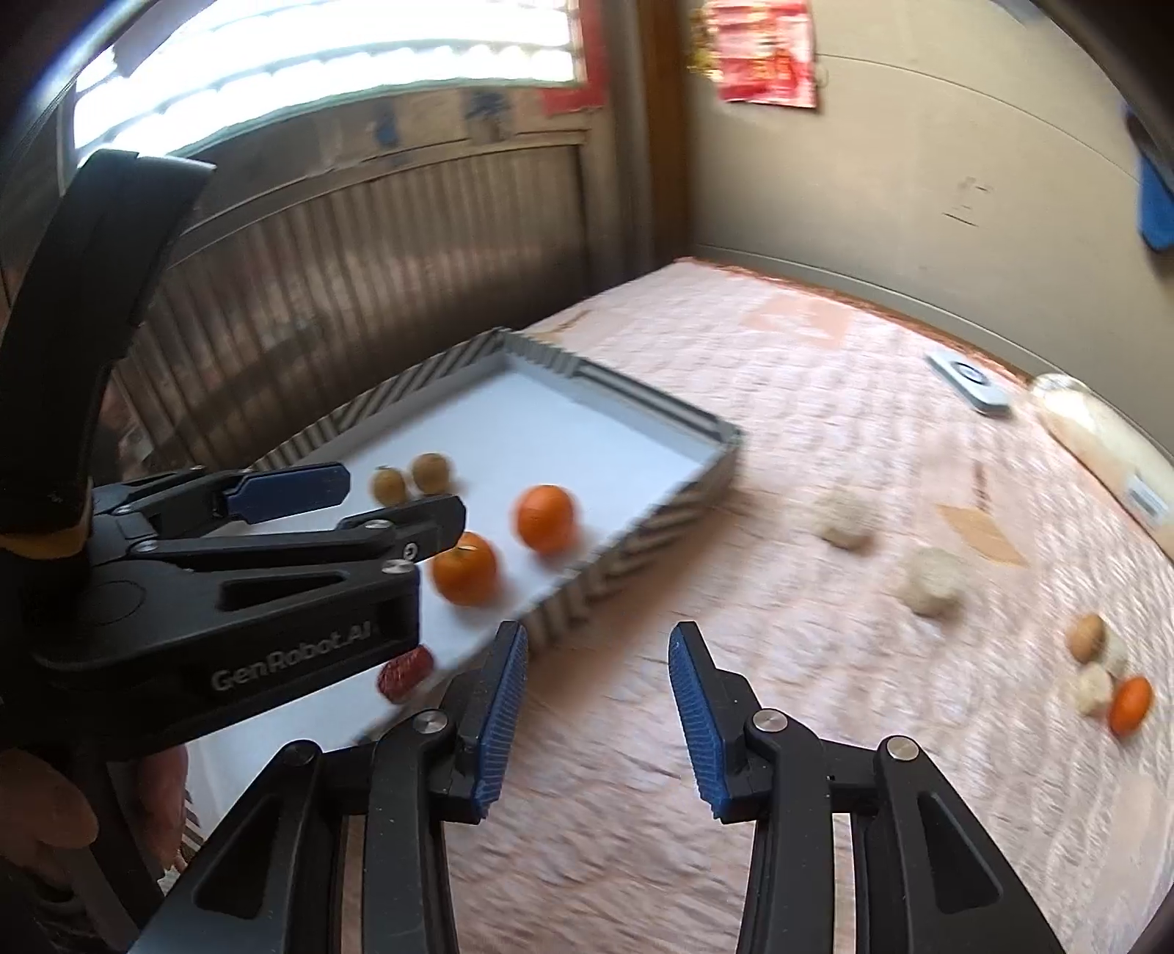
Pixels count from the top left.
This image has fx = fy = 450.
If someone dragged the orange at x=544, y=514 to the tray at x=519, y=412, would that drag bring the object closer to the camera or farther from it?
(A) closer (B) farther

(B) farther

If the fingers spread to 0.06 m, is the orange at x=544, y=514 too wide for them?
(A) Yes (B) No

(B) No

